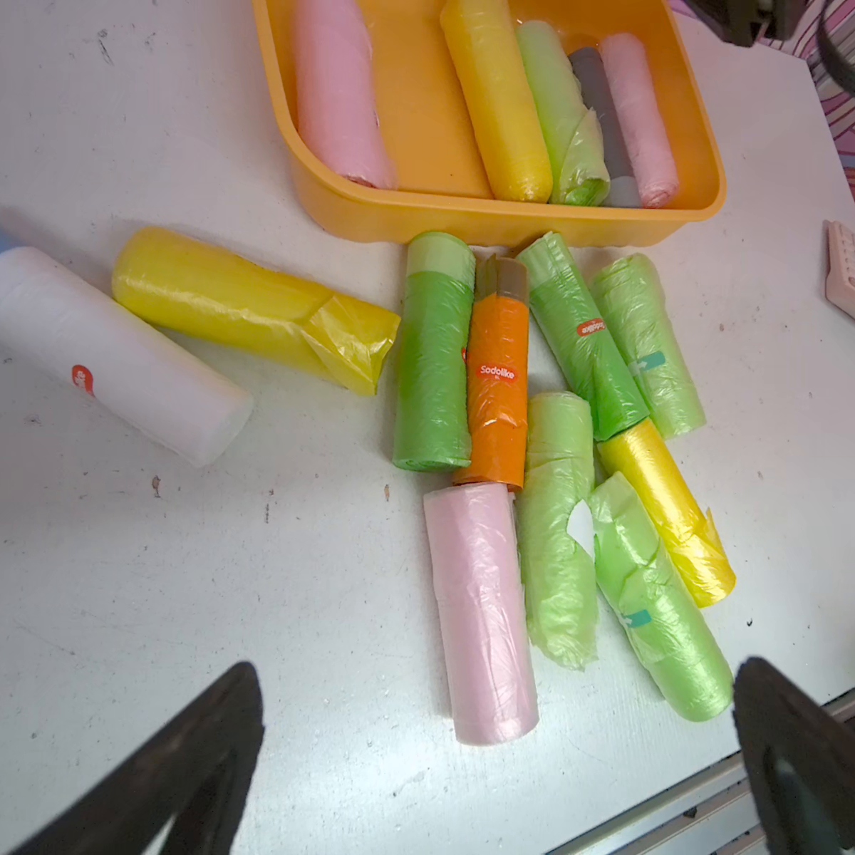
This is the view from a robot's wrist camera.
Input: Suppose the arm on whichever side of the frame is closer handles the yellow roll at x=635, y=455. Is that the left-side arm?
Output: no
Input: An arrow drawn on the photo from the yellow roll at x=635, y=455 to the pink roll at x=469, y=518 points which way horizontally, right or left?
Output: left
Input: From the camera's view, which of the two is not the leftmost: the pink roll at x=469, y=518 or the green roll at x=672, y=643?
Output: the green roll
